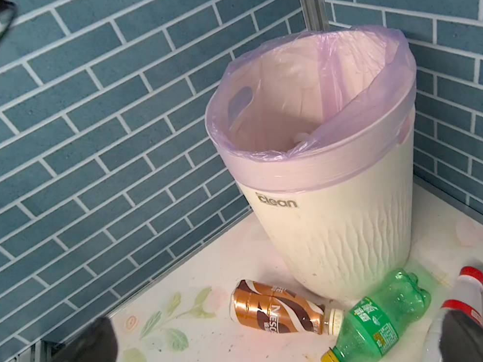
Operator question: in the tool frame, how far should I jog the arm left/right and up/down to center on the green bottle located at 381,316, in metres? Right by 0.139 meters, down by 0.284 meters
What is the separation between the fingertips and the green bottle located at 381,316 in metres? 0.384 meters
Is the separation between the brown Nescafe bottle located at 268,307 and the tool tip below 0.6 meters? Yes
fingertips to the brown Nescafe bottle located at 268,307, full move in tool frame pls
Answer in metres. Left by 0.005 meters, down by 0.325 meters, forward by 0.262 meters
